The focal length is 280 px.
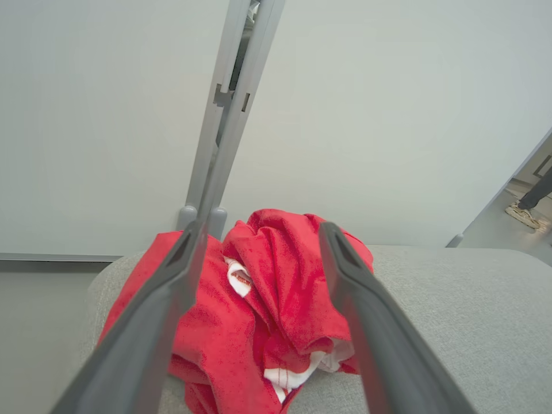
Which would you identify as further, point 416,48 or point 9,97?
point 416,48

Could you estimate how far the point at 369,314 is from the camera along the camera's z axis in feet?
0.231

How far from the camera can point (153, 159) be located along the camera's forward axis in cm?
52.8

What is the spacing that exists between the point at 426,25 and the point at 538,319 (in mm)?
563

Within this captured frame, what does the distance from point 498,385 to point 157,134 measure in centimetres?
60.2

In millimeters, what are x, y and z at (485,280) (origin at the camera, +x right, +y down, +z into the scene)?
(384, 135, 540)

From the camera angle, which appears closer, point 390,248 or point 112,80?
point 112,80

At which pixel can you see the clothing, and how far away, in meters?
[269,276], 0.211 meters

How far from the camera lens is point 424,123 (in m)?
0.707

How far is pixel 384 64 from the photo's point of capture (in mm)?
577

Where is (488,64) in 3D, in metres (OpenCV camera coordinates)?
(0.488, -0.328, 0.663)

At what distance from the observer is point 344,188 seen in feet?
2.451

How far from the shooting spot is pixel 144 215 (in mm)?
591

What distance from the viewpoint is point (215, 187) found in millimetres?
614

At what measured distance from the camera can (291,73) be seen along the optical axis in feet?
1.721

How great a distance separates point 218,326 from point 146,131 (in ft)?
1.414

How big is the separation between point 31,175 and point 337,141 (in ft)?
2.013

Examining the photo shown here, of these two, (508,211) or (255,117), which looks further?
(508,211)

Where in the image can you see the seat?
[459,321]
